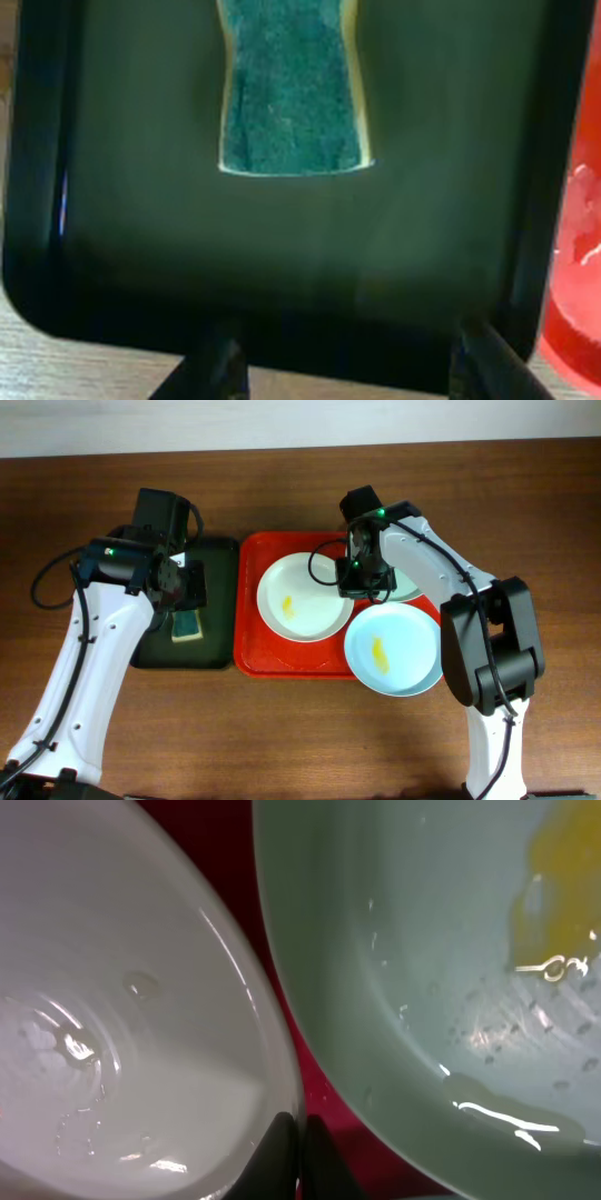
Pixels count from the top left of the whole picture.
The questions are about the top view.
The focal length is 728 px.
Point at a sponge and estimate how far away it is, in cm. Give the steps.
Pixel: (289, 39)
Endpoints: (226, 45), (353, 40)
Size in the image = √((353 − 226)² + (45 − 40)²) = 127 px
Physical size ≈ 4.5 cm
Depth = focal length × physical size ÷ size in the image = 728 × 4.5 ÷ 127 = 25.8 cm
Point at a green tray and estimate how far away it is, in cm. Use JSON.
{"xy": [52, 30], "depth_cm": 26.0}
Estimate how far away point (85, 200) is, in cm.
28.5
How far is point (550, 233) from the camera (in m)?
0.250
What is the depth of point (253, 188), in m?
0.283
